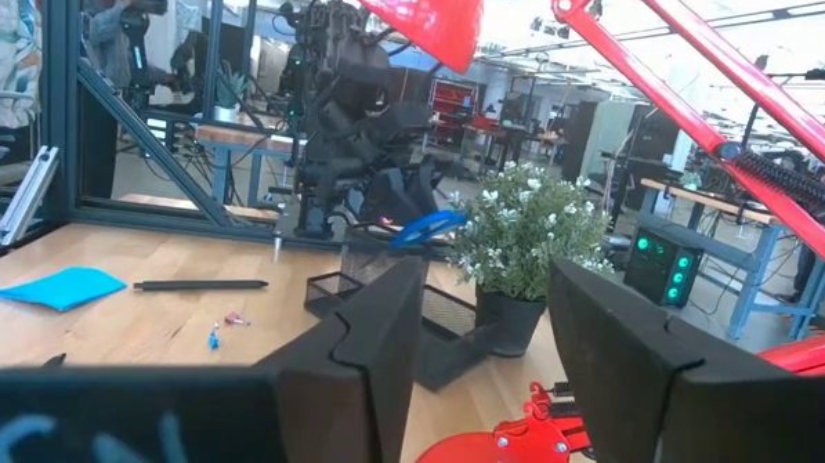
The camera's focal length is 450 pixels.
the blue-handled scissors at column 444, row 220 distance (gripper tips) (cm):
38
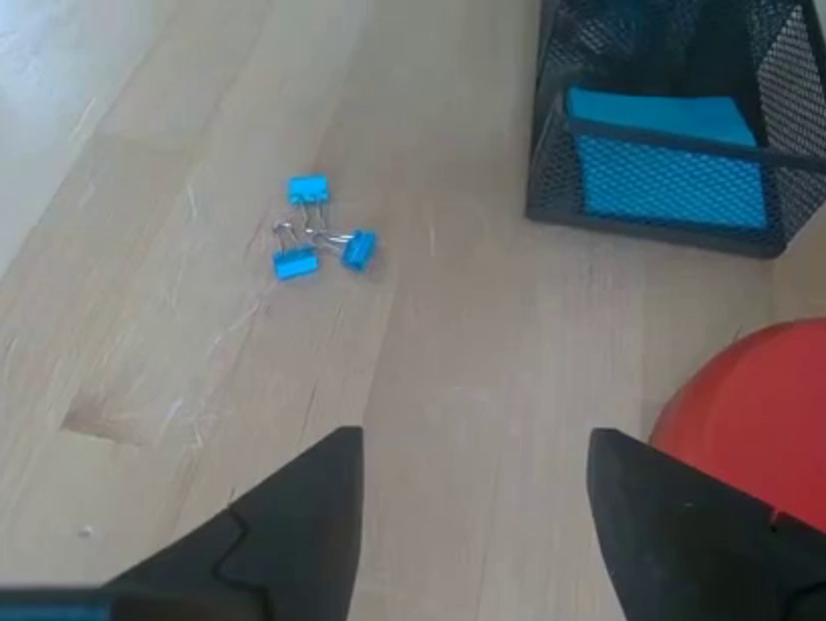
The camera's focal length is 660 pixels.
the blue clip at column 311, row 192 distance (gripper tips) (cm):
18
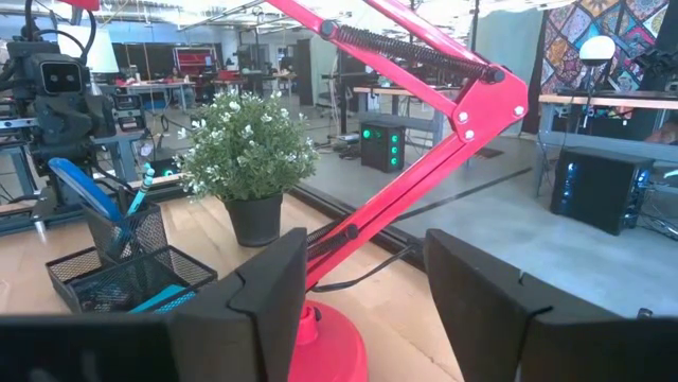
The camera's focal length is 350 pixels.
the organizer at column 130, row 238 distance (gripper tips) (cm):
39
